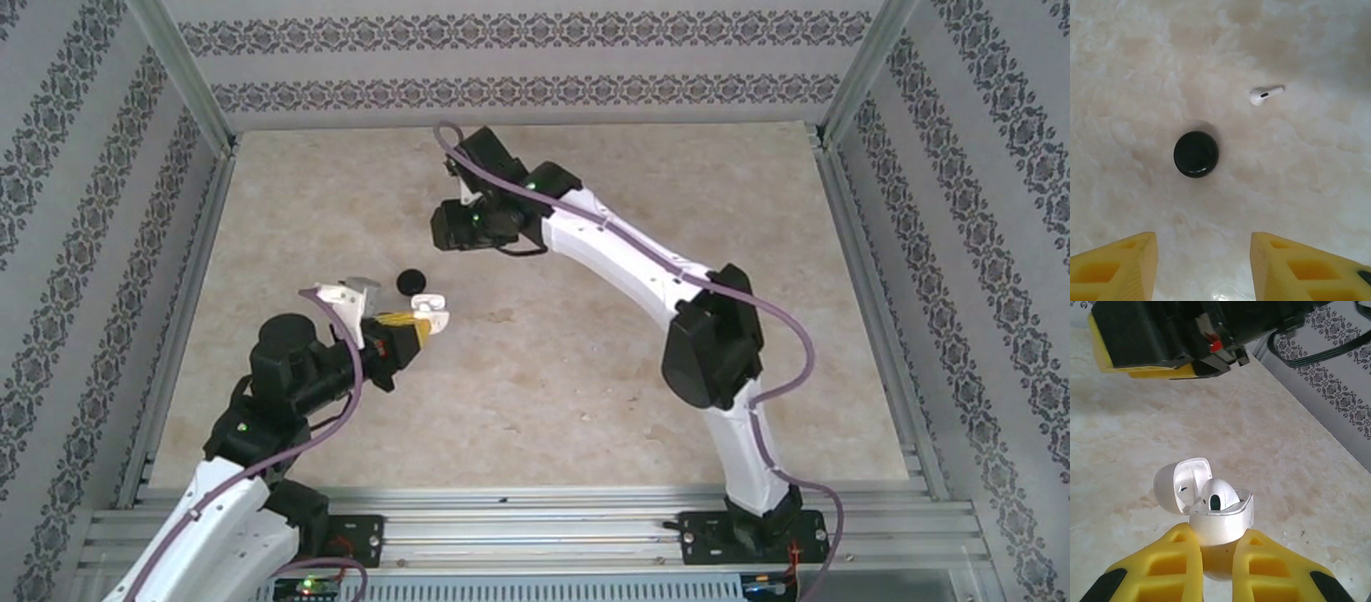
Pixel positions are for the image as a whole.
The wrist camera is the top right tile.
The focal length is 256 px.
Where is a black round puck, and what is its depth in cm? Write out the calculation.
Position in the image: (1196, 154)
Opposite edges: (1179, 170), (1212, 137)
Size in the image = √((1212 - 1179)² + (170 - 137)²) = 47 px
True size ≈ 4.9 cm
Distance = focal length · true size / size in the image = 256 · 4.9 / 47 = 26.7 cm
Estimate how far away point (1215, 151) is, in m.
0.258
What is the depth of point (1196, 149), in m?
0.261
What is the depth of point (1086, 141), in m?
0.345
